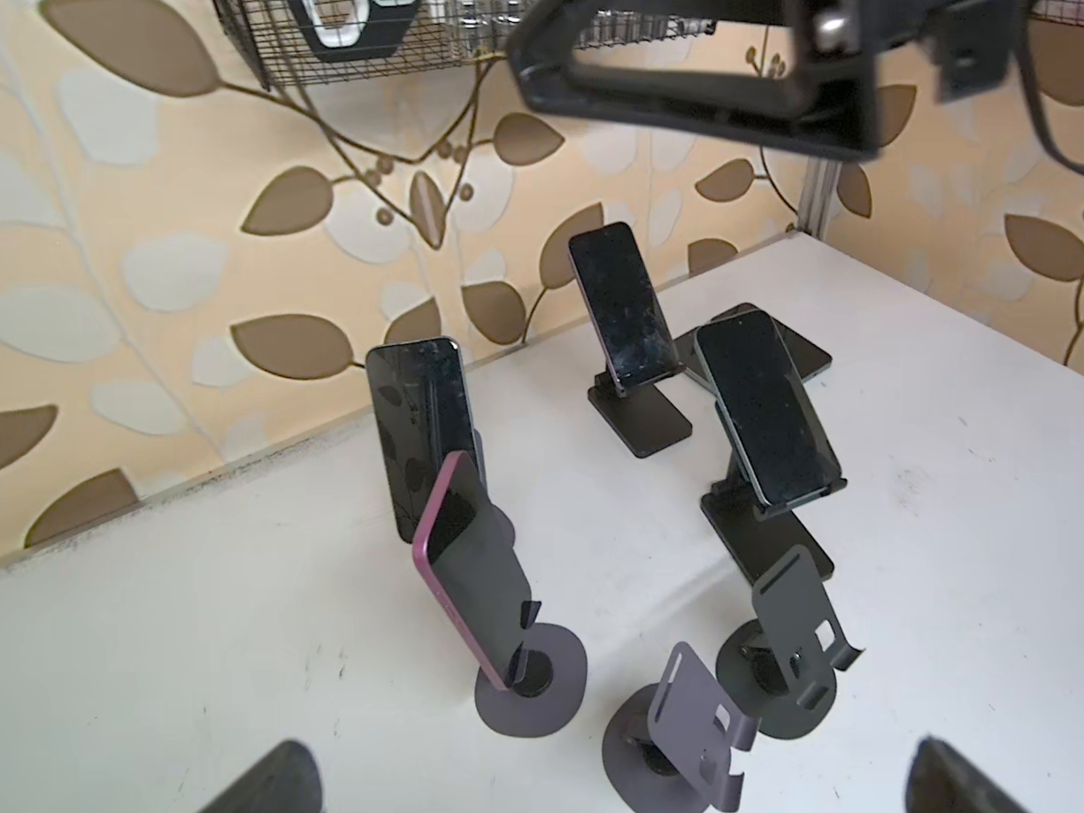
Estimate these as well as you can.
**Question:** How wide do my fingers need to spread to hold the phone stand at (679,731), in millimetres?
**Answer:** 102

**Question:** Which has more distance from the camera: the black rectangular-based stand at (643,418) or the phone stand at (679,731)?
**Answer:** black rectangular-based stand

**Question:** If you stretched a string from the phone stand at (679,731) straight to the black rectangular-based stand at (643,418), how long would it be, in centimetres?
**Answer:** 33.9

